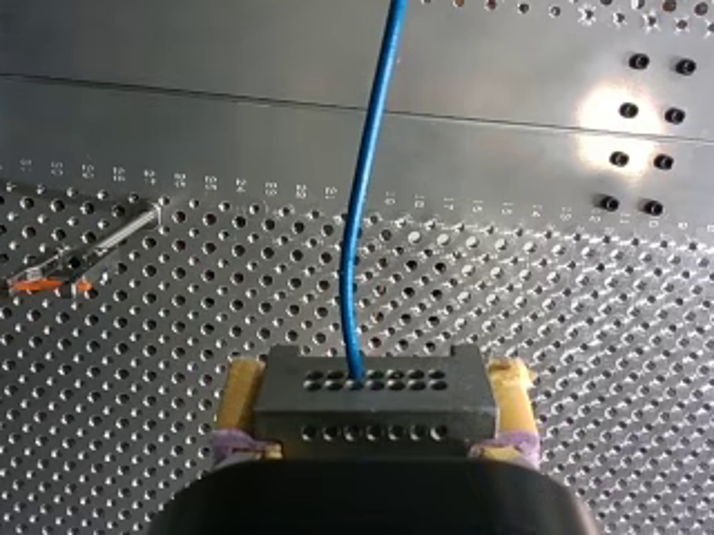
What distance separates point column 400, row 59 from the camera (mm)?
About 425 mm from the camera.
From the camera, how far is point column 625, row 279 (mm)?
Its depth is about 466 mm.
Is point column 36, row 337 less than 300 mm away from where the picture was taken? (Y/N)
N
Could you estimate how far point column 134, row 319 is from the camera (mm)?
The camera is 476 mm from point column 134, row 319.
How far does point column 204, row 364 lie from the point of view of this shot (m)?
It's about 0.485 m away.
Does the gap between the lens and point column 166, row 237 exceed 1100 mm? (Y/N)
N
